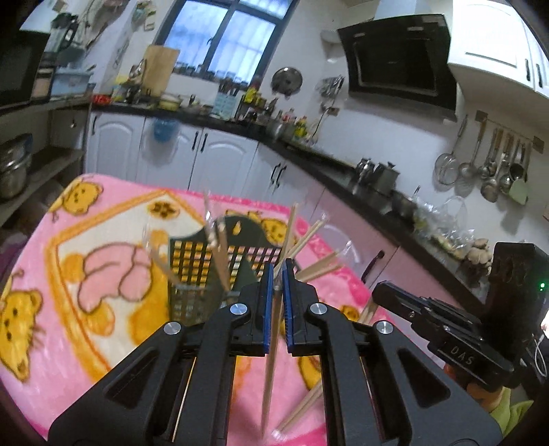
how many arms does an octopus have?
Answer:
An octopus has eight arms.
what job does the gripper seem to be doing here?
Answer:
Handling utensils at a slotted holder
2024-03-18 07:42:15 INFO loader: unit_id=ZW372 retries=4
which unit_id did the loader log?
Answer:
The loader logged unit_id ZW372.
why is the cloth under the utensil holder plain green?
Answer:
It isn't plain green, it's mostly pink with cartoon animal prints.
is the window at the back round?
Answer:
No, it has straight edges
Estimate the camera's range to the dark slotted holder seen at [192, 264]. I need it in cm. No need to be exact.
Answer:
27 cm or so.
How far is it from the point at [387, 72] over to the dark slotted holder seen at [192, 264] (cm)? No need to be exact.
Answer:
Best guess: 143 cm.
